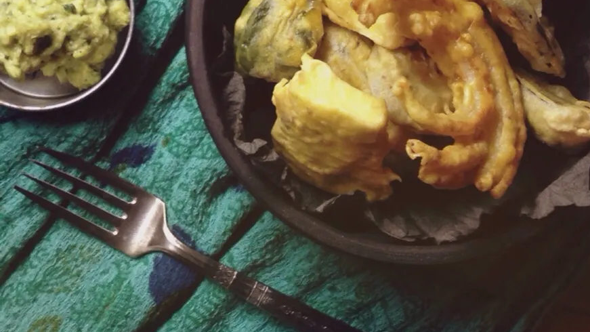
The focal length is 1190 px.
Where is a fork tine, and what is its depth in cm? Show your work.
Location: (87, 187)
Edges: (30, 158), (129, 207)
Span in the image = sqrt((129 - 30)^2 + (207 - 158)^2) = 110 px
True span ≈ 4.8 cm
Distance = focal length * true span / span in the image = 1190 * 4.8 / 110 = 51.9 cm
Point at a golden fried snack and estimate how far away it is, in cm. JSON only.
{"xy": [454, 57], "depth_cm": 42.9}
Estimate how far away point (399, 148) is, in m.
0.44
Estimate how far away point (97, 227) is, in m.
0.52
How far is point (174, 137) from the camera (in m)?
0.52
